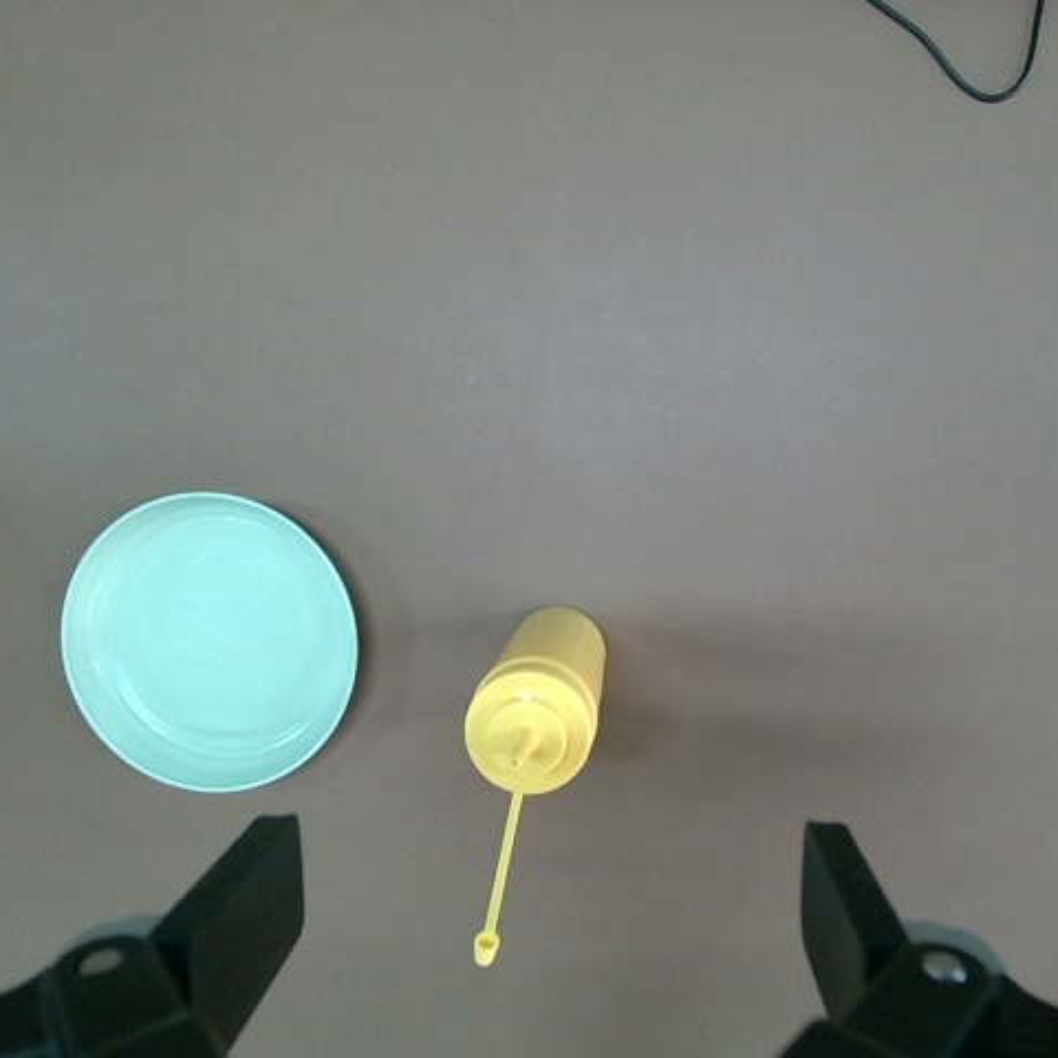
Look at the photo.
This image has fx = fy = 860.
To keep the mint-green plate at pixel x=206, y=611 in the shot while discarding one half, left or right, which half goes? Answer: right
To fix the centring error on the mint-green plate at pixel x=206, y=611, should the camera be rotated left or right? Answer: left
